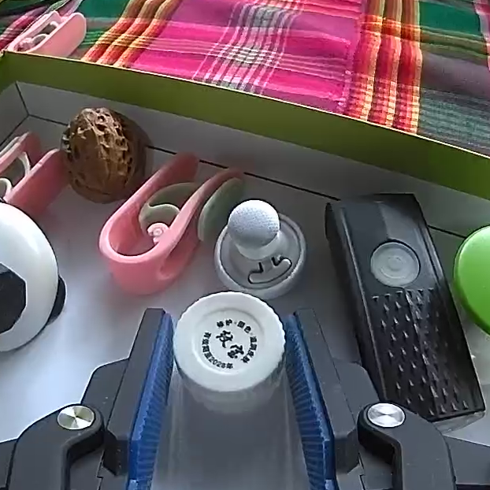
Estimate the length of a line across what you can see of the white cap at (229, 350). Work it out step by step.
Real span ≈ 2.9 cm
Edges: (229, 292), (229, 412)
Span in pixels = 412 - 292 = 120 px
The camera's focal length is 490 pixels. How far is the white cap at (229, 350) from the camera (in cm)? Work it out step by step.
Depth = focal length · real span / span in pixels = 490 · 2.9 / 120 = 11.8 cm
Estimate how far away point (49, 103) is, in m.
0.18
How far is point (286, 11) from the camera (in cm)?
24.1
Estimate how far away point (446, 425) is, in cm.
9.2
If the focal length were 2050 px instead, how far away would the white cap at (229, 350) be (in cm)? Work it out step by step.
Depth = focal length · real span / span in pixels = 2050 · 2.9 / 120 = 49.5 cm
